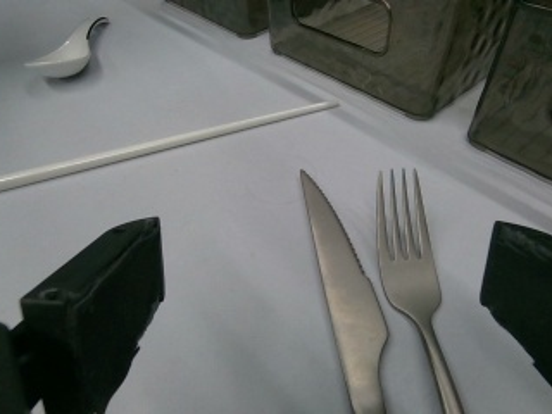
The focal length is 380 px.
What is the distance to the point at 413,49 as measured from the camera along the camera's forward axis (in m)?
0.205

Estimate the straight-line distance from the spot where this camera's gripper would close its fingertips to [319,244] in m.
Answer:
0.062

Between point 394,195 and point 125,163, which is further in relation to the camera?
point 125,163

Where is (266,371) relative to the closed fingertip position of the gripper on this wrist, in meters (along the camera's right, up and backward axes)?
(-0.015, -0.054, -0.026)

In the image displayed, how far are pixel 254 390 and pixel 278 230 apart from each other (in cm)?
7.3

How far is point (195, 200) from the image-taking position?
200 mm

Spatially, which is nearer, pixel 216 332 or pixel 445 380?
pixel 445 380

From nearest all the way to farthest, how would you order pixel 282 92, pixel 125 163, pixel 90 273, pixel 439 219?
1. pixel 90 273
2. pixel 439 219
3. pixel 125 163
4. pixel 282 92

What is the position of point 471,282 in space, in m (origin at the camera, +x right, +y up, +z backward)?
(0.082, -0.031, -0.154)

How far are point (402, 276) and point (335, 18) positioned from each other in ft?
0.853

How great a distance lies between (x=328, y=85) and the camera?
0.264 meters

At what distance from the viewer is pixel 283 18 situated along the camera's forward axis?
10.76 inches

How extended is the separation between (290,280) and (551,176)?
0.470 feet

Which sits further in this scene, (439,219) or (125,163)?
(125,163)

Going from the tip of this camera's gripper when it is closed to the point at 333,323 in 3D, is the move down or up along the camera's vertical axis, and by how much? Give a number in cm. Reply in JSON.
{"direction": "down", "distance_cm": 3.9}

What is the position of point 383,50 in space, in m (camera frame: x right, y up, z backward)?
(0.065, 0.093, -0.222)

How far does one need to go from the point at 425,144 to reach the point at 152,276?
17.9 centimetres

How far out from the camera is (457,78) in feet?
0.728

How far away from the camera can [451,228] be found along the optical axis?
173 millimetres

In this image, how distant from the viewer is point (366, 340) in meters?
0.141

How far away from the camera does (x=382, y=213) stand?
0.583 feet

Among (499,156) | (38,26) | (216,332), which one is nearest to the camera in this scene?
(216,332)

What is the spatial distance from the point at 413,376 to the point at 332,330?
0.033 metres

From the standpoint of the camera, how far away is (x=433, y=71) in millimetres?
206

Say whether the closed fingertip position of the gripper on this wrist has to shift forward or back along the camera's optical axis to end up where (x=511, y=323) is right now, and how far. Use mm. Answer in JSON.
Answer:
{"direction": "back", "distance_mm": 33}

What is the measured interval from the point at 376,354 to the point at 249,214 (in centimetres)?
8.9

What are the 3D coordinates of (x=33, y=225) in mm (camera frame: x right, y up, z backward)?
(-127, -10, -199)
